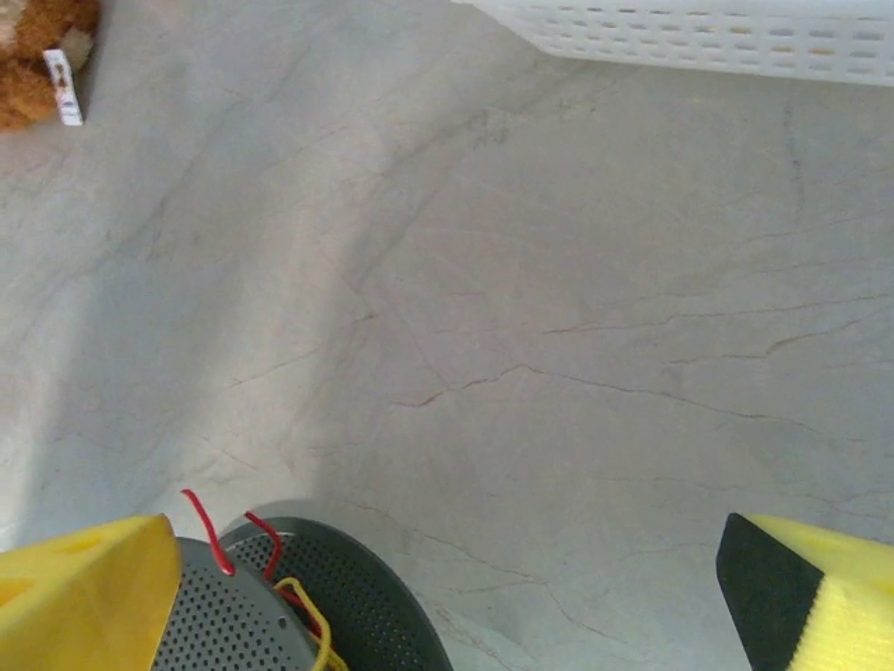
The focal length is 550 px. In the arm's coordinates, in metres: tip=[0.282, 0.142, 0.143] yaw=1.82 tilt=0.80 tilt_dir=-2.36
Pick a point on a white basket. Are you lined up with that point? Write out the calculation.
White basket: at (836, 41)
Where the gripper would land if lowered vertically: (610, 493)
Offset right in the picture ~ 0.080 m
Offset up in the picture ~ 0.124 m
Picture right, in the arm's axes = (cos(yaw), sin(yaw)) = (cos(1.82), sin(1.82)) = (-0.247, 0.969)
Picture up, in the arm's axes = (-sin(yaw), cos(yaw)) = (-0.969, -0.247)
Move = offset right * picture right + offset up * picture up = 0.080 * (-0.247, 0.969) + 0.124 * (-0.969, -0.247) = (-0.140, 0.047) m
Target = tip + move = (0.282, 0.142) + (-0.140, 0.047) = (0.142, 0.189) m
Distance to move = sqrt((-0.140)**2 + 0.047**2) = 0.148 m
Lined up (within 0.02 m)? 0.148 >= 0.02, so no
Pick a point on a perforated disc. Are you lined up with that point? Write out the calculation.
Perforated disc: at (228, 625)
Where the gripper would land if lowered vertically: (610, 493)
Offset right in the picture ~ -0.126 m
Offset up in the picture ~ -0.046 m
Picture right, in the arm's axes = (cos(yaw), sin(yaw)) = (cos(1.82), sin(1.82)) = (-0.247, 0.969)
Picture up, in the arm's axes = (-sin(yaw), cos(yaw)) = (-0.969, -0.247)
Move = offset right * picture right + offset up * picture up = -0.126 * (-0.247, 0.969) + (-0.046) * (-0.969, -0.247) = (0.076, -0.111) m
Target = tip + move = (0.282, 0.142) + (0.076, -0.111) = (0.358, 0.031) m
Distance to move = sqrt(0.076**2 + (-0.111)**2) = 0.135 m
Lined up (within 0.02 m)? 0.135 >= 0.02, so no
